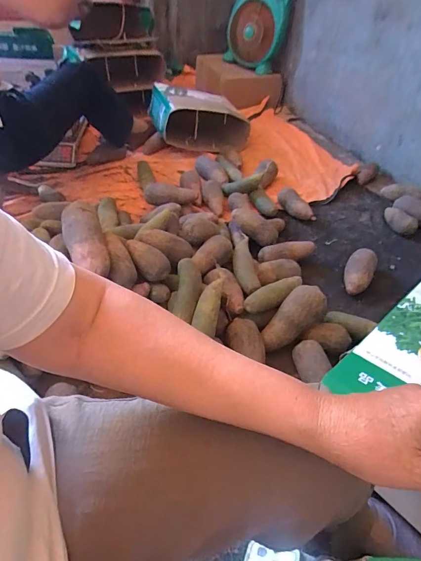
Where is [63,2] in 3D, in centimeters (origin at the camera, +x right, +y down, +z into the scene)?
(-29.3, -55.4, 71.6)

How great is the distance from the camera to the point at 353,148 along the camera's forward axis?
1.434 m

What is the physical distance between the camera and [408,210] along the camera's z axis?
1.151 m

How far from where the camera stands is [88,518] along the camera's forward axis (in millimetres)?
308

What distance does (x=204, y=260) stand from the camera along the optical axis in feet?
2.883

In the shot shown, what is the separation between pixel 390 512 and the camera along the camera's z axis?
0.588 meters

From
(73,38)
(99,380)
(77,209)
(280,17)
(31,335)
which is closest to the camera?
(31,335)

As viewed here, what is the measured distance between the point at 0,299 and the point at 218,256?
70.6cm

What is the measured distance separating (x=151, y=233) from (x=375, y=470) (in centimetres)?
71.7

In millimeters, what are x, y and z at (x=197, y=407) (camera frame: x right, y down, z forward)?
(-10, 99, 280)

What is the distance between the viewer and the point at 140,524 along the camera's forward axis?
1.020 ft

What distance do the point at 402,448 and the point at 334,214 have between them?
1.107m

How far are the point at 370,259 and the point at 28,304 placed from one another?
0.909 m

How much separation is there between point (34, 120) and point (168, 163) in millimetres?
532

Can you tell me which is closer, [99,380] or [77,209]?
[99,380]

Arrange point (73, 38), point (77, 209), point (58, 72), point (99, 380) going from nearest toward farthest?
point (99, 380)
point (77, 209)
point (58, 72)
point (73, 38)

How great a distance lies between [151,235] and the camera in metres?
0.858

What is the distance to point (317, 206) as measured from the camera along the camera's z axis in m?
1.252

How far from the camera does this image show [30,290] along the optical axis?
0.812 feet

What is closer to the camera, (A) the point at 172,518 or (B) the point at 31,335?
(B) the point at 31,335

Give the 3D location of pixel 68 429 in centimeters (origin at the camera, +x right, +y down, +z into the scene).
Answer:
(-13.7, 14.4, 34.9)

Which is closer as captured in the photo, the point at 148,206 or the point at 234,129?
the point at 148,206

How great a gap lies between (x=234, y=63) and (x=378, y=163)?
71.1cm
